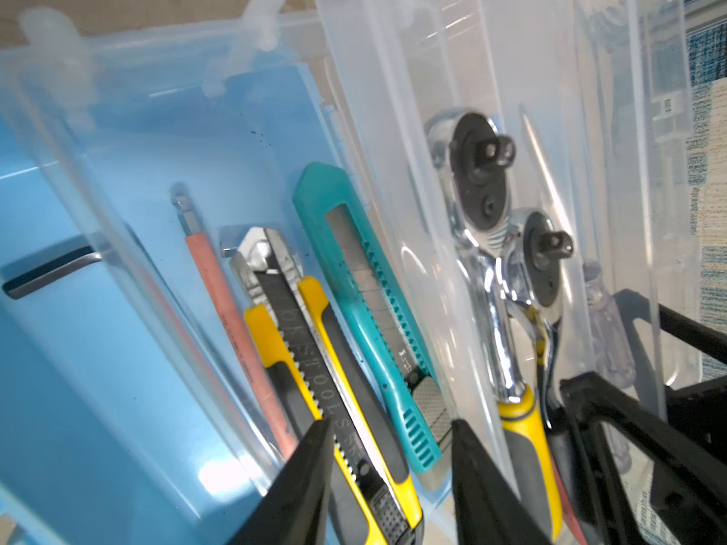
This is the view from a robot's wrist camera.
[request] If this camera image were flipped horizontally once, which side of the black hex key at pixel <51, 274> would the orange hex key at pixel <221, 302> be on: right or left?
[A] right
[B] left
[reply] B
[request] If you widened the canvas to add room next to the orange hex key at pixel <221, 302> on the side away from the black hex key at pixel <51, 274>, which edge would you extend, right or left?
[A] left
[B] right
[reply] B
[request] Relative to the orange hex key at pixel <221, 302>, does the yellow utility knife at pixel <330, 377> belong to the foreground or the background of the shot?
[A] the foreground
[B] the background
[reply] A
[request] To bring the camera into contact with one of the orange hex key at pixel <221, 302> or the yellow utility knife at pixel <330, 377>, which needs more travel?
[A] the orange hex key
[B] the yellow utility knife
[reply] A
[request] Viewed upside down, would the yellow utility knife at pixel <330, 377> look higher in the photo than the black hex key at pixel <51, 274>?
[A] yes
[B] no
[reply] A
